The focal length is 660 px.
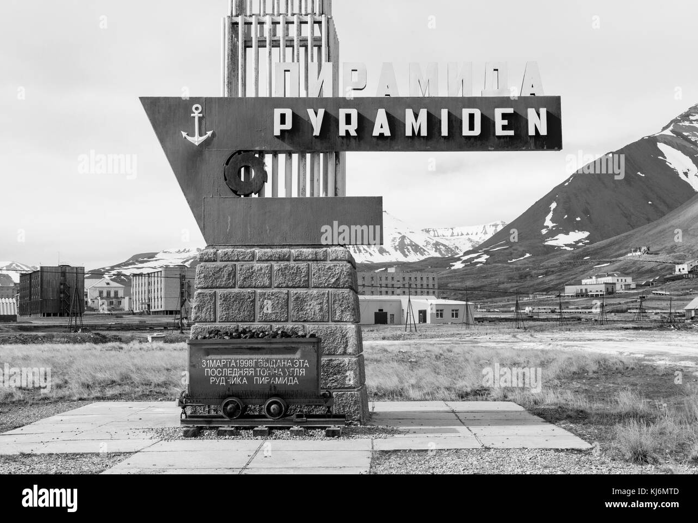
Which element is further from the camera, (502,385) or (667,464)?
(502,385)

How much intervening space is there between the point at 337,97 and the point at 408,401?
6183mm

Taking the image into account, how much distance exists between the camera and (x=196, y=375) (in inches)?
370

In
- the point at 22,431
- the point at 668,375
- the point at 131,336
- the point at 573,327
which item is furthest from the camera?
the point at 573,327

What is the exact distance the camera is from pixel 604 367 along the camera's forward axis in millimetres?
23575

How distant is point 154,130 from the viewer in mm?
11405

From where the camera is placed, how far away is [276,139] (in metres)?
11.3

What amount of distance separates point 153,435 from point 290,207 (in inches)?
161

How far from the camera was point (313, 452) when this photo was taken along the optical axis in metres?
8.44

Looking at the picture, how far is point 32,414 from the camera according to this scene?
13068 mm

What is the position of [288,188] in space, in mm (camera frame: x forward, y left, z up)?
(11385, 1034, 1254)

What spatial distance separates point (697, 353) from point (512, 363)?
41.0 ft

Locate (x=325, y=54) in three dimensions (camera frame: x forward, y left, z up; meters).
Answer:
(12.23, 0.43, 3.81)

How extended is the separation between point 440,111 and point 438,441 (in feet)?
18.3

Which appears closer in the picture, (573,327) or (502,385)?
(502,385)

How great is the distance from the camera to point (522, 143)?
11416mm

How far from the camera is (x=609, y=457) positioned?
7.95 metres

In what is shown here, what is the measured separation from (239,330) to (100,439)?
2.47 meters

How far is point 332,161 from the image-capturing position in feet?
37.9

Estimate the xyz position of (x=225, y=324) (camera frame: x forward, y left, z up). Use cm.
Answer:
(1032, 192, -98)

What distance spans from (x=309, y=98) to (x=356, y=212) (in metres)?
2.23
